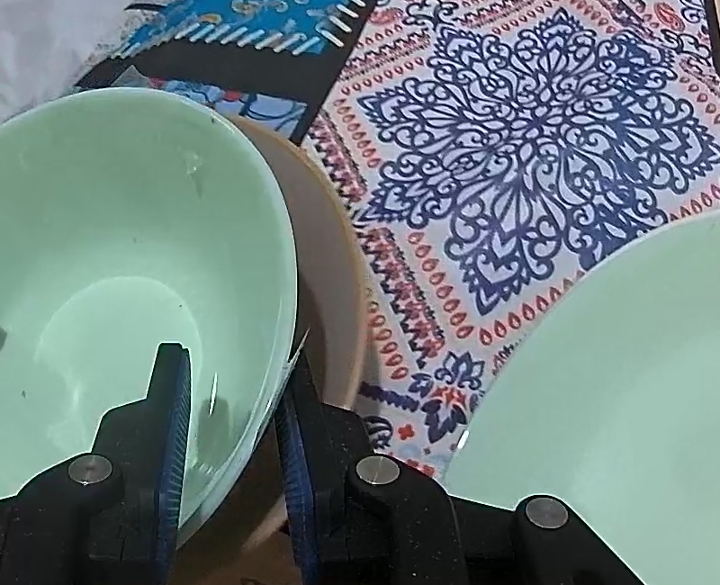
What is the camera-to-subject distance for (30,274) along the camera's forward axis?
16.5 centimetres

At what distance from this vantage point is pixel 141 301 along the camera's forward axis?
164mm

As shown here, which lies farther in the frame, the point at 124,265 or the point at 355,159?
the point at 355,159

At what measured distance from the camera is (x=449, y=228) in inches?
7.41

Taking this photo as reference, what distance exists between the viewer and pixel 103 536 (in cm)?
6.5

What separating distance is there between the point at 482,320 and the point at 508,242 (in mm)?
28

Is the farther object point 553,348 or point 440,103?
point 440,103

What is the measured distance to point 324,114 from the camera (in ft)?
0.729

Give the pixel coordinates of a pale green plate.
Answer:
(708, 426)

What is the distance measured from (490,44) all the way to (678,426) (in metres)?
0.170

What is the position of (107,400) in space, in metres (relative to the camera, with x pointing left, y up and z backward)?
(0.075, -0.035, -0.155)

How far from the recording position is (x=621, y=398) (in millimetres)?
138

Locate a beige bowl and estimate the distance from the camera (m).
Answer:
[326, 264], 0.136 m

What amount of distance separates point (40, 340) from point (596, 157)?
7.93 inches

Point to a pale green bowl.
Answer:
(78, 300)

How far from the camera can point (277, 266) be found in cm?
11.6

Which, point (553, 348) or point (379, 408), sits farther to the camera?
point (379, 408)

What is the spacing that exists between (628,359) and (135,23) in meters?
0.492

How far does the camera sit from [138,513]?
7.0 cm

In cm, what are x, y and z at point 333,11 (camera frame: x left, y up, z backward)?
(0.8, 13.7, -24.9)
